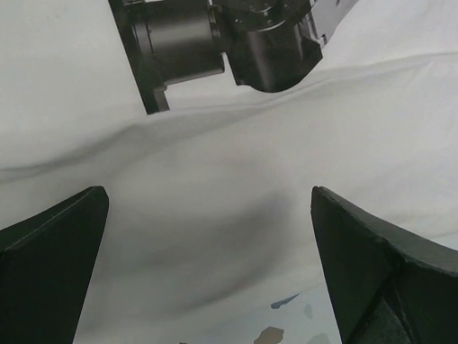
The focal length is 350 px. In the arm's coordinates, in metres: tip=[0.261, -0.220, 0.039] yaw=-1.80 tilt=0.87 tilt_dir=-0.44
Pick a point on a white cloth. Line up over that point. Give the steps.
White cloth: pixel (208, 239)
Going straight down, the gripper lands at: (197, 186)
Error right in the picture ~ 0.006 m
Error up in the picture ~ -0.026 m
Picture right, in the arm's axes = (cos(yaw), sin(yaw)) = (cos(-1.80), sin(-1.80)) = (-0.227, -0.974)
Picture up, in the arm's axes = (-sin(yaw), cos(yaw)) = (0.974, -0.227)
Move = error right * picture right + error up * picture up = 0.006 * (-0.227, -0.974) + (-0.026) * (0.974, -0.227) = (-0.027, 0.000) m
Target = tip + move = (0.261, -0.220) + (-0.027, 0.000) = (0.234, -0.220) m
Distance to move = sqrt((-0.027)**2 + 0.000**2) = 0.027 m
Already lined up (within 0.02 m)? 0.027 >= 0.02, so no
